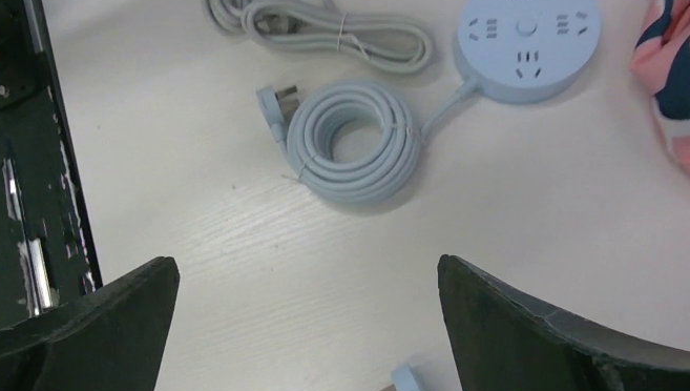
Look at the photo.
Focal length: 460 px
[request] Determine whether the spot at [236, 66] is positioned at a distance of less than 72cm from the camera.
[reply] Yes.
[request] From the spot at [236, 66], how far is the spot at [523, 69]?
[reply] Roughly 25.8cm.
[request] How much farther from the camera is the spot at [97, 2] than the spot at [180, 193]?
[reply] Roughly 6.8cm.
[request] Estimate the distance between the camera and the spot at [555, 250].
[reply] Roughly 36.5cm.
